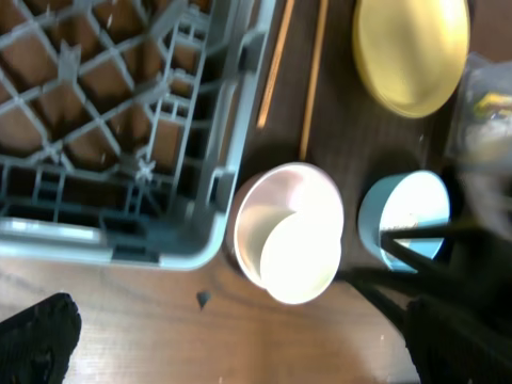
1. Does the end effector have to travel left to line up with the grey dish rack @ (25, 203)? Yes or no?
Yes
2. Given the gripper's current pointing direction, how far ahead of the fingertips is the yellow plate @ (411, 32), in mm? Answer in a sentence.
The axial distance from the jaws to the yellow plate @ (411, 32) is 377 mm.
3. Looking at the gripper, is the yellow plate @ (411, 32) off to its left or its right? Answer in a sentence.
Relative to my fingers, the yellow plate @ (411, 32) is on my right.
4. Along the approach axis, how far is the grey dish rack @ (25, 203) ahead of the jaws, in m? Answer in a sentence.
Counting only the direction the gripper points, the grey dish rack @ (25, 203) is ahead of the jaw tips by 0.154 m.
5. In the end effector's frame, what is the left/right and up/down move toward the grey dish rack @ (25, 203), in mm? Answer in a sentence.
In the gripper's own frame, pointing the fingers straight at the grey dish rack @ (25, 203) calls for a shift of 157 mm to the left and 47 mm down.
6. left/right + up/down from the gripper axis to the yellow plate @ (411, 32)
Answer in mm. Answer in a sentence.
Aligning the claw with the yellow plate @ (411, 32) in the gripper's frame takes 205 mm to the right and 63 mm up.
